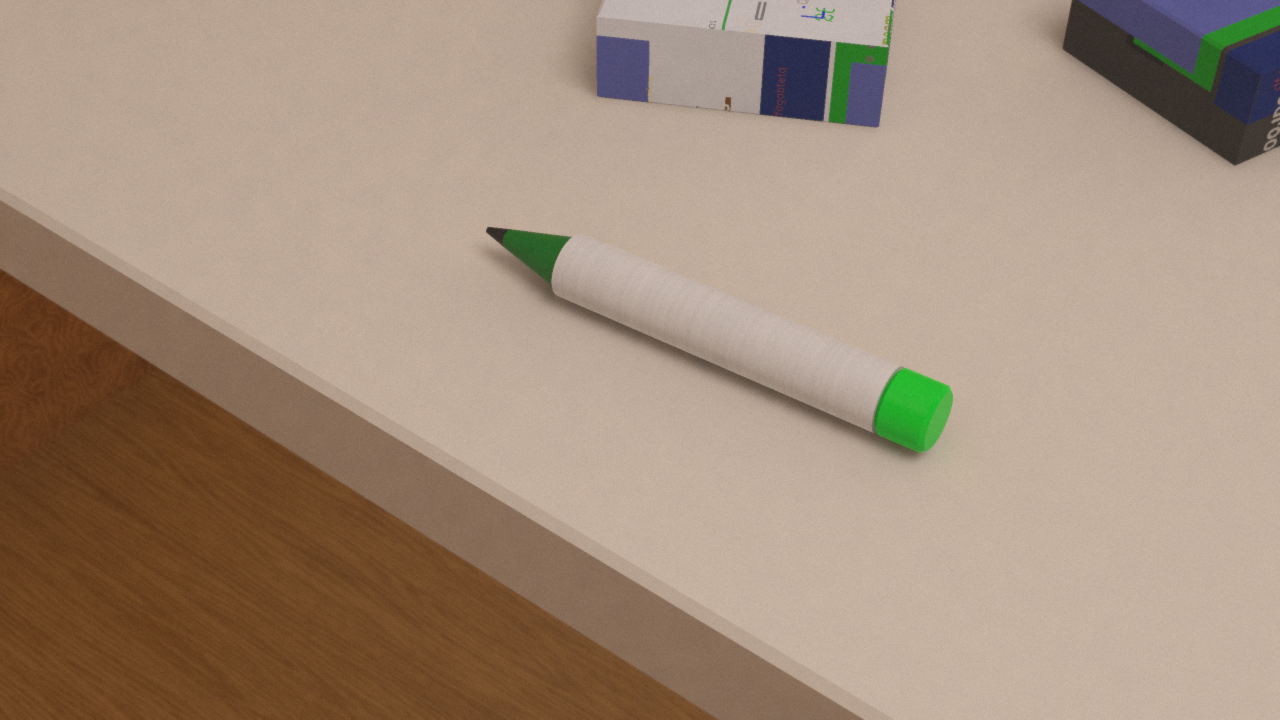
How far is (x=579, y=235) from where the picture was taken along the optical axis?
405mm

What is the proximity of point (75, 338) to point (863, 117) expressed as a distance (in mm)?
962

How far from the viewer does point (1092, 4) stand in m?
0.474

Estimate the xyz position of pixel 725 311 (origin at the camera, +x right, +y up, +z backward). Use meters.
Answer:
(0.018, 0.010, -0.386)

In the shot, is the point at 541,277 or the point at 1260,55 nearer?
the point at 541,277

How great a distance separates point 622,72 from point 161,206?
0.120 meters

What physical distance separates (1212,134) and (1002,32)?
0.070 m

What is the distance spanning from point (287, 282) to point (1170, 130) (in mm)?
226

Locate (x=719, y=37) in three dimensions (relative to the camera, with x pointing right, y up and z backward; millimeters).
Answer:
(20, 81, -453)

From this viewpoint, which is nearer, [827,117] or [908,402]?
[908,402]

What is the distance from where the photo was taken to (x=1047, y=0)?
0.511 metres

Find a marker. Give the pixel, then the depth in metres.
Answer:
[738,336], 0.383 metres

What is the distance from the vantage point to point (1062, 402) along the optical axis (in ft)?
1.273

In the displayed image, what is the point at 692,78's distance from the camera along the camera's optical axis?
18.19 inches

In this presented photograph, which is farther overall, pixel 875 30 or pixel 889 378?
pixel 875 30

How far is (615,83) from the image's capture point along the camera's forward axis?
46.7 cm

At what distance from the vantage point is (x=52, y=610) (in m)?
1.208

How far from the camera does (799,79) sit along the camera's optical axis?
0.457 metres
